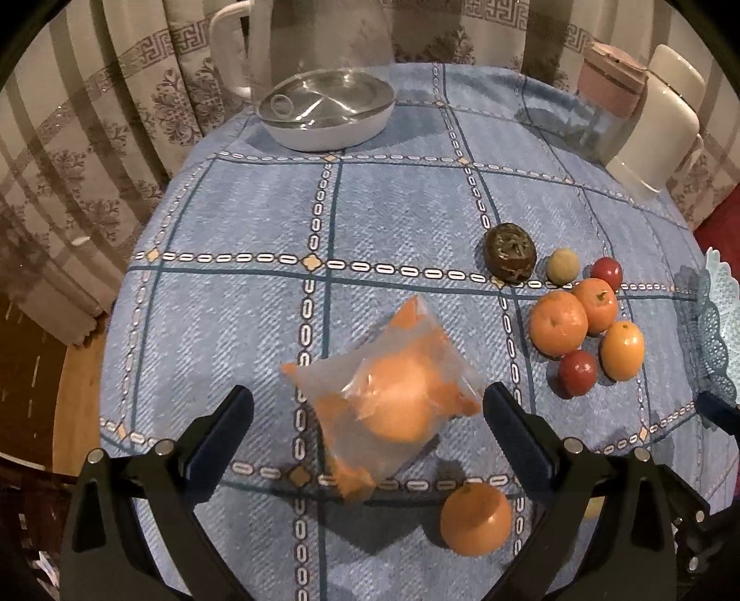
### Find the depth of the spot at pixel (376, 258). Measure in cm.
Its depth is about 18.7 cm.

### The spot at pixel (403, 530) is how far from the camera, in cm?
11.7 cm from the camera.

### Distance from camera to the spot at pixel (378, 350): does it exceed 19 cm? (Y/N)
N

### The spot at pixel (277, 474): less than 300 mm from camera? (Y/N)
Y

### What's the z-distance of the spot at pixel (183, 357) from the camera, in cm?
It's about 14.9 cm away.

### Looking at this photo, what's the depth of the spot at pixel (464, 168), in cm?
Depth: 23.1 cm.

